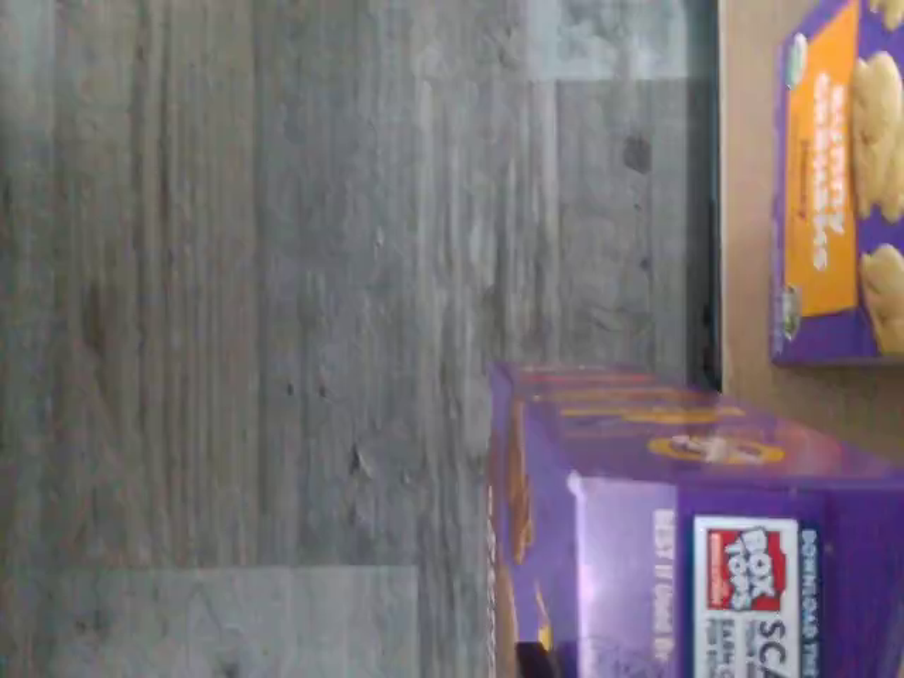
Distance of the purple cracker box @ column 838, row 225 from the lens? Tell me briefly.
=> Looks like 29.9 cm.
